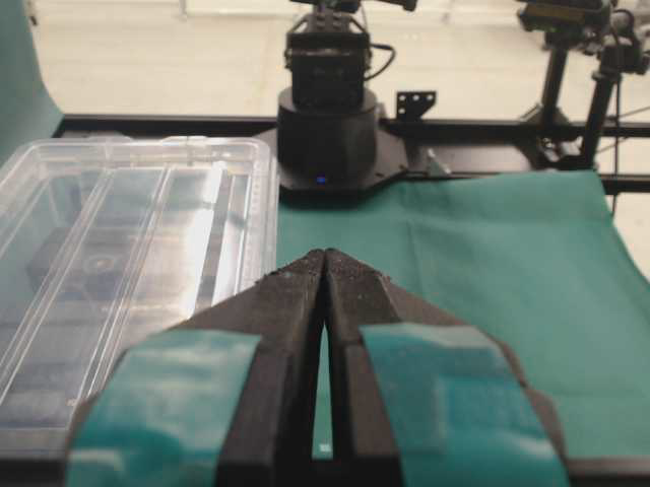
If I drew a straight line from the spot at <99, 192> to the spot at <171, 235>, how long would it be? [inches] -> 3.1 inches.
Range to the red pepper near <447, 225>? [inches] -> Not in this picture.
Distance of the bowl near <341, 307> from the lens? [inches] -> Not visible.
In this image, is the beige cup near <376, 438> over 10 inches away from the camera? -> Not in the image.
